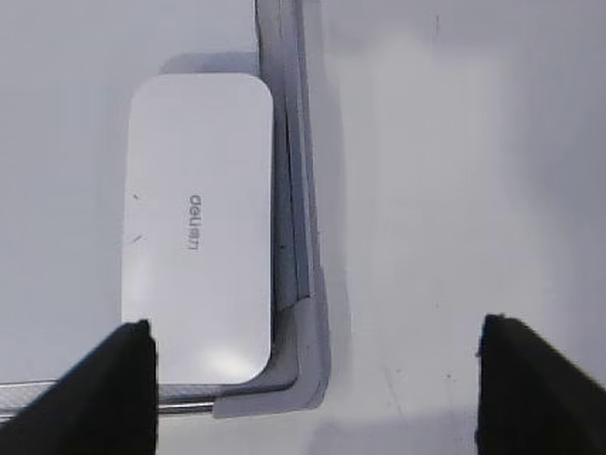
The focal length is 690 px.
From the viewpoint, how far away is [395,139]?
0.330 metres

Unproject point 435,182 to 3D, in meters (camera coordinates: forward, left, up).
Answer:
(0.327, -0.063, 0.021)

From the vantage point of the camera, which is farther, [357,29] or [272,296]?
[357,29]

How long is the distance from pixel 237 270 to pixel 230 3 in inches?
5.22

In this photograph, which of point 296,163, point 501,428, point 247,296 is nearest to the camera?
point 501,428

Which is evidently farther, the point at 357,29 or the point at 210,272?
the point at 357,29

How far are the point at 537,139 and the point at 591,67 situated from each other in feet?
0.143

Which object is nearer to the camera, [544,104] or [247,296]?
[247,296]

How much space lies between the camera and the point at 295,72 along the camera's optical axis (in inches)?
12.91

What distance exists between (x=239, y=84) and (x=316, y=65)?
0.176 ft

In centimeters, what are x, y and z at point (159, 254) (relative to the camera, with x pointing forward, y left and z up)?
(28.7, 5.9, -1.1)

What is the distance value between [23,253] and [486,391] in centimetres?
26.6

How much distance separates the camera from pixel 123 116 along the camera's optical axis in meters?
0.330

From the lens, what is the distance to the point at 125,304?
286 mm

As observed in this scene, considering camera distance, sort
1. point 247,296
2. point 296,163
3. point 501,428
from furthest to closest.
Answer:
point 296,163
point 247,296
point 501,428

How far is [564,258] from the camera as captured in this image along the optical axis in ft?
1.046

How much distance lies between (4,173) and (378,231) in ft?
0.582

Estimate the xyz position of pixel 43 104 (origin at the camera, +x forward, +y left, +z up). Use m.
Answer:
(0.333, 0.123, 0.058)

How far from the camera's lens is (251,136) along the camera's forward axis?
0.293m

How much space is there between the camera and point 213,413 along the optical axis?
304mm

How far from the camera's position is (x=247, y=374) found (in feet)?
0.939

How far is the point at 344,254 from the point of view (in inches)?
12.83
